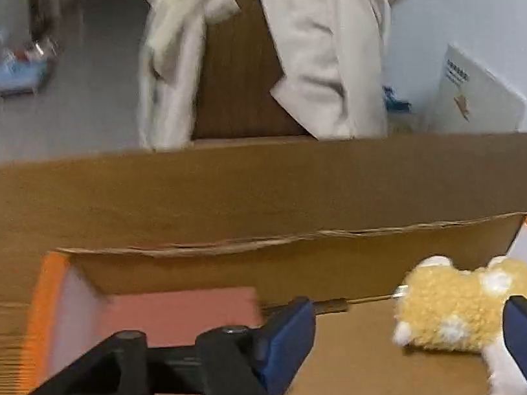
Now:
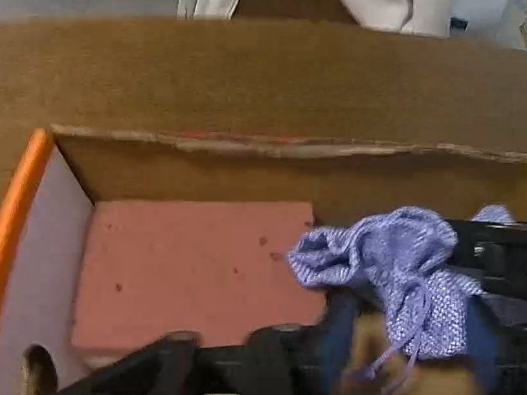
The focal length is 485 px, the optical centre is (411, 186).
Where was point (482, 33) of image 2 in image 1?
[422, 113]
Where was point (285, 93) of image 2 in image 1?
[226, 206]
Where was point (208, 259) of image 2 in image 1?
[177, 327]
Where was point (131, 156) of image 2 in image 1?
[119, 264]
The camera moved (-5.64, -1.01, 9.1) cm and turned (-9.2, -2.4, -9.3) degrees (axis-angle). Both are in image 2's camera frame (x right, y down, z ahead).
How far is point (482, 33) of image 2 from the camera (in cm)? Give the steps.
Same point in image 1: (422, 113)
Lens distortion: too large to triangulate
Estimated depth ≈ 151.7 cm
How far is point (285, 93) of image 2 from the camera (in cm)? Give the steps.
Same point in image 1: (226, 206)
Lens distortion: too large to triangulate
Estimated depth ≈ 32.2 cm
